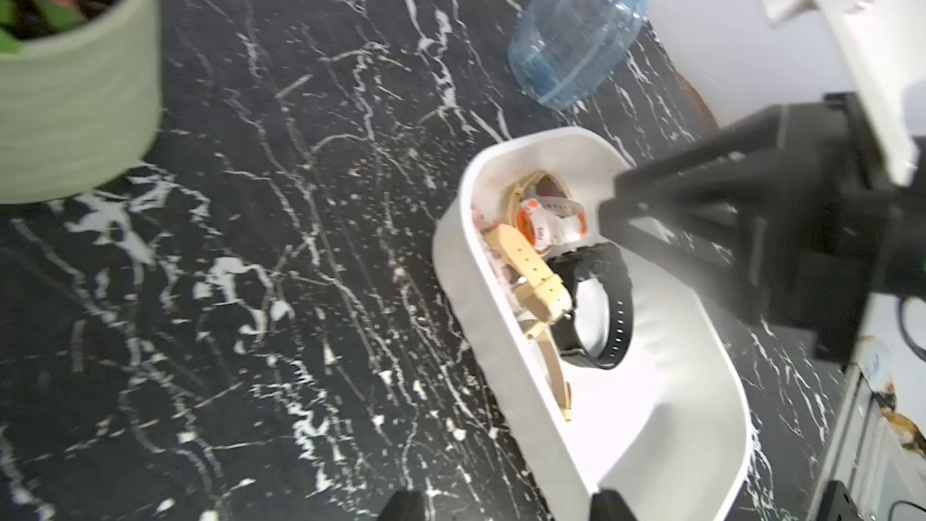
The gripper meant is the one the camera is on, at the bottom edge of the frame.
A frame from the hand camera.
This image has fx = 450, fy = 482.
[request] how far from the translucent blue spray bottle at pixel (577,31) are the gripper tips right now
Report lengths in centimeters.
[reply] 33.0 centimeters, roughly.
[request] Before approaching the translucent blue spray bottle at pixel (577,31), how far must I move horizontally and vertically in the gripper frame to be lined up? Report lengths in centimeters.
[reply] Go 5.0 centimeters to the right and 8.2 centimeters up.
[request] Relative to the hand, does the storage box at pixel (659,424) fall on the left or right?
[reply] right
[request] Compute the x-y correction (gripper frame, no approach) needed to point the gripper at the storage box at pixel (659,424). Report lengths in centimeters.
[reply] The in-plane displacement from the gripper axis to the storage box at pixel (659,424) amounts to 11.4 centimeters to the right and 16.9 centimeters down.
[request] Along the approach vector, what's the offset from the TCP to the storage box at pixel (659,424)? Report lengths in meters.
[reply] Estimated 0.188 meters.
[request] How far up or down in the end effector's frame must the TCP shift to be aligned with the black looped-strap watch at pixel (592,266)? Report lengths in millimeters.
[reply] For the arm to point straight at the black looped-strap watch at pixel (592,266), its up/down shift in the gripper frame is 51 millimeters down.
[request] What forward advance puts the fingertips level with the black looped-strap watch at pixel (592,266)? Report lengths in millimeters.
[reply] About 206 millimeters along the axis.
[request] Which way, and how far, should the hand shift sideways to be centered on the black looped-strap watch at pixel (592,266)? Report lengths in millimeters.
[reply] Roughly 55 millimeters to the right.
